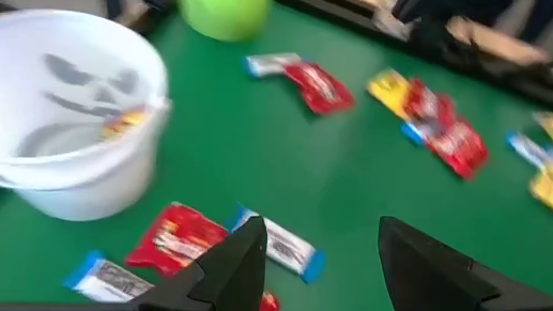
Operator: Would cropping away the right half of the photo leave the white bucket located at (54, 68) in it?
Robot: yes
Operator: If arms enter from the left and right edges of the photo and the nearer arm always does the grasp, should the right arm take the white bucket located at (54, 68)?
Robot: no
